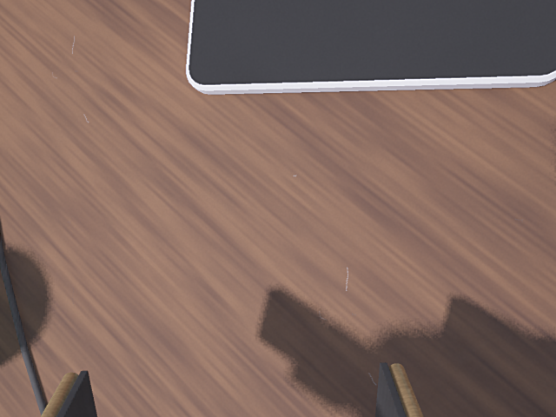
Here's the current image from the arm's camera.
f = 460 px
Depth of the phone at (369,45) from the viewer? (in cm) 19.3 cm
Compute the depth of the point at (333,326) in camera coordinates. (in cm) 19.4 cm
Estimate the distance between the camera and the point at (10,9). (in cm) 25.3 cm
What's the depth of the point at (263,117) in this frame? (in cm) 21.0 cm
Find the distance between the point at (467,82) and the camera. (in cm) 18.2 cm
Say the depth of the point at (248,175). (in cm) 20.9 cm
